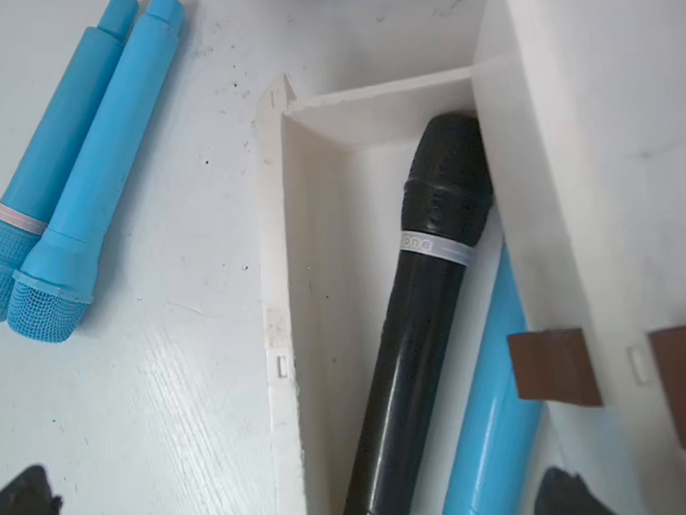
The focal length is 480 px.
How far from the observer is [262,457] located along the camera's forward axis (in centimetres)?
29.0

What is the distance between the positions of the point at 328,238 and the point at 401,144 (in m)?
0.071

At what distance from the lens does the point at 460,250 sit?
0.810 ft

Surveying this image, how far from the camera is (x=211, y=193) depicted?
0.315 m

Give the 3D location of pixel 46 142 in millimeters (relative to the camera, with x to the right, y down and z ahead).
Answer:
(-201, -73, 296)

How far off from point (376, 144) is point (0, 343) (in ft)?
0.970

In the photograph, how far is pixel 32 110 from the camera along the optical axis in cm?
34.2

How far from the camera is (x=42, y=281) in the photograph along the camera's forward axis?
269 millimetres

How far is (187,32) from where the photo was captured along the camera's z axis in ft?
1.090

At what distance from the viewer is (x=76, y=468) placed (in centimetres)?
30.2

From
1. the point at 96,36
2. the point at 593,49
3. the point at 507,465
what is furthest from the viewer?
the point at 96,36

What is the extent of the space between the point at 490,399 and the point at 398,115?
14.1 centimetres

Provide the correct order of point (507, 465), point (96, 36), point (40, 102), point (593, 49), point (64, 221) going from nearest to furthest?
point (593, 49) < point (507, 465) < point (64, 221) < point (96, 36) < point (40, 102)

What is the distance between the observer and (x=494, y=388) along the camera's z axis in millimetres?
243

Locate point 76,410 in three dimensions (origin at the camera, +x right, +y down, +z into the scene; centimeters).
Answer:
(-17.9, 9.5, 30.6)

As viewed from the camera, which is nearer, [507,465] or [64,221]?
[507,465]

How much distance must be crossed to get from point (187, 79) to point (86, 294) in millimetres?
156

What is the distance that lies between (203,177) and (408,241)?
5.94 inches

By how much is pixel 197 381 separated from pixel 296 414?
0.363 ft

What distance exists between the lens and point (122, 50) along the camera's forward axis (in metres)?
0.313

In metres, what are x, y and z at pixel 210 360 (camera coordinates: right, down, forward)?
(-0.086, 0.060, 0.300)

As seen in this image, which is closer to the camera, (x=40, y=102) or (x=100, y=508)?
(x=100, y=508)

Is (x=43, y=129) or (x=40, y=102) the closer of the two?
(x=43, y=129)
